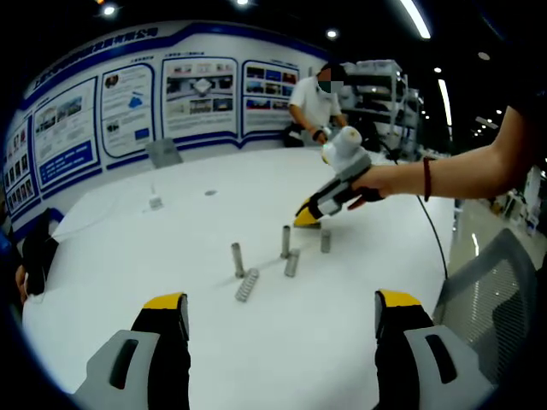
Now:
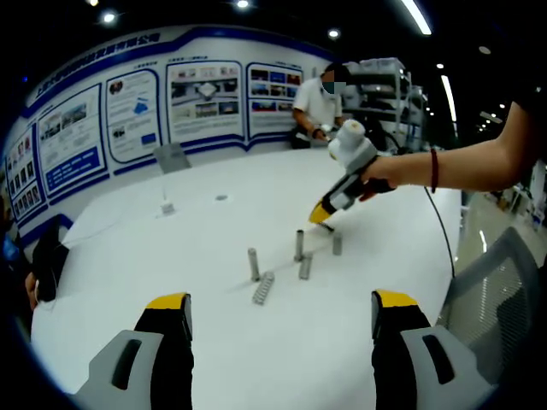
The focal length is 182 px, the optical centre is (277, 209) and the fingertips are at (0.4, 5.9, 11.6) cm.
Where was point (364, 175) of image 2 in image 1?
[355, 183]
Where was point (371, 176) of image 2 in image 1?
[362, 185]
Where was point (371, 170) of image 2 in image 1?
[363, 179]
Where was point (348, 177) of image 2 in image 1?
[338, 182]
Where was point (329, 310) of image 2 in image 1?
[316, 309]
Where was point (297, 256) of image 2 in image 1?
[284, 253]
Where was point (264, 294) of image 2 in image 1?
[247, 291]
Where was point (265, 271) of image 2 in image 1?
[249, 267]
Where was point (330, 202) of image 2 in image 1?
[318, 207]
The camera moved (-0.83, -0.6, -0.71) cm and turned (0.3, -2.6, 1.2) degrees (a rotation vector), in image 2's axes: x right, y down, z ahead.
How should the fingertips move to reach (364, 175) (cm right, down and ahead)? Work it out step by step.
Match in image 1: (355, 183)
Lens distortion: small
Without the rotation = (355, 183) rotated by (-0.3, 2.6, -1.2) degrees = (364, 182)
Shift in y = 182 - 175 = 7 px, too small to triangulate
Depth by eye: about 26.9 cm
Right of the camera: about 14.2 cm
Down from the camera: about -5.5 cm
From the fingertips = (right, down, depth) - fingertips = (14.2, -5.5, 26.9) - (0.4, 5.9, 11.6) = (13.8, -11.4, 15.3) cm
Between the fingers? no
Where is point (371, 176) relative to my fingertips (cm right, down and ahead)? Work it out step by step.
Match in image 1: (362, 185)
Lens distortion: too large to triangulate
Depth by eye: about 26.5 cm
Right of the camera: about 15.3 cm
Down from the camera: about -5.4 cm
From the fingertips = (right, down, depth) - fingertips = (15.3, -5.4, 26.5) - (0.4, 5.9, 11.6) = (14.9, -11.3, 14.9) cm
Between the fingers? no
